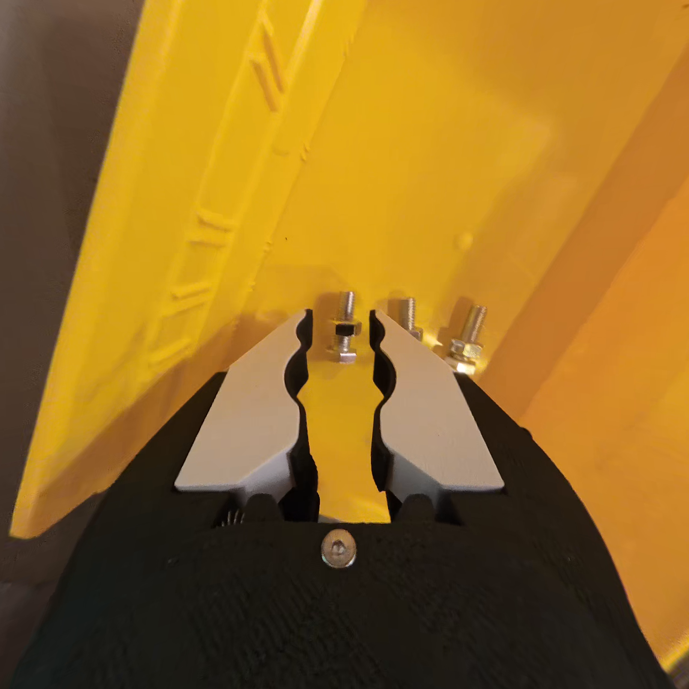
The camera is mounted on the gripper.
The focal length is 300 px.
The point at (0, 273) has a depth from the camera of 15.0 centimetres.
The point at (675, 478) lies at a distance from the point at (0, 273) of about 32.0 centimetres.
Taking the point at (246, 491) as the reference, the point at (528, 260) is farther away by 10.2 centimetres.
